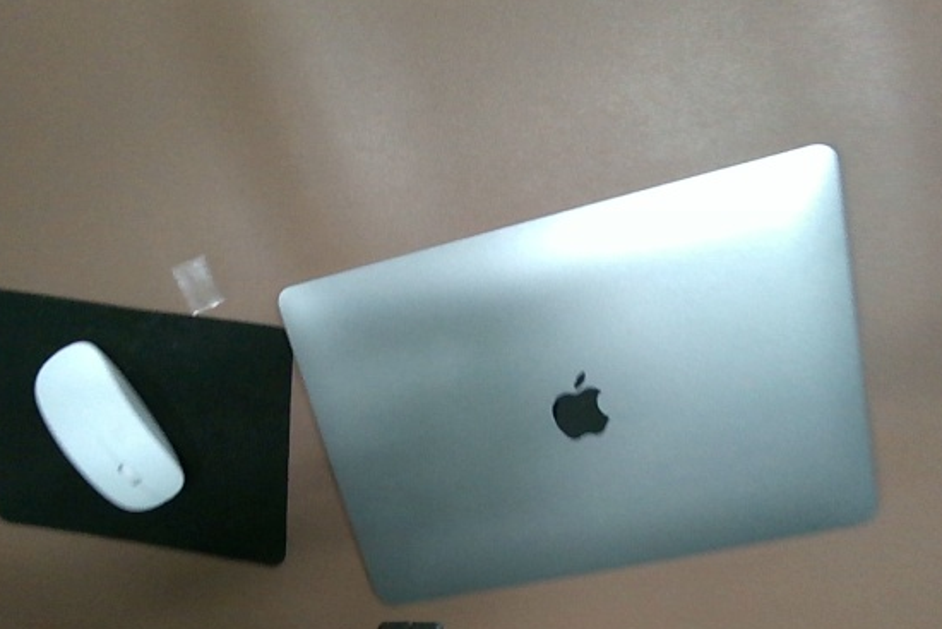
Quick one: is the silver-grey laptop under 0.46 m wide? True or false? True.
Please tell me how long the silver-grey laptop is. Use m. 0.304 m.
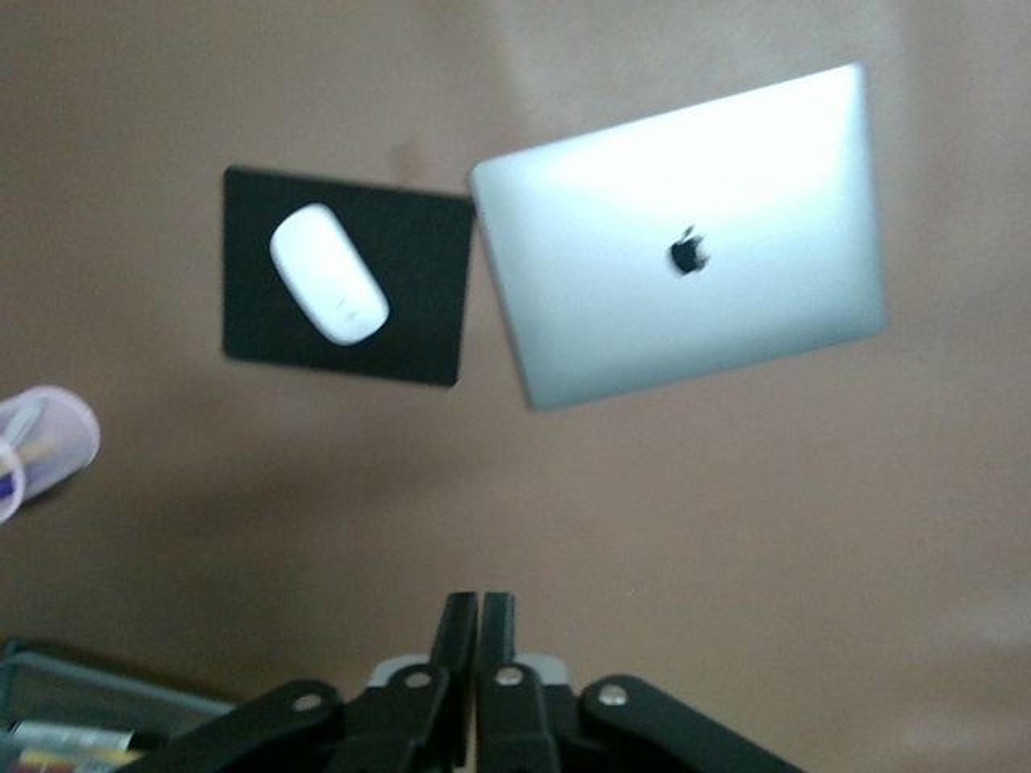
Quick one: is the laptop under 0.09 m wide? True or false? False.
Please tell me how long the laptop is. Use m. 0.306 m.
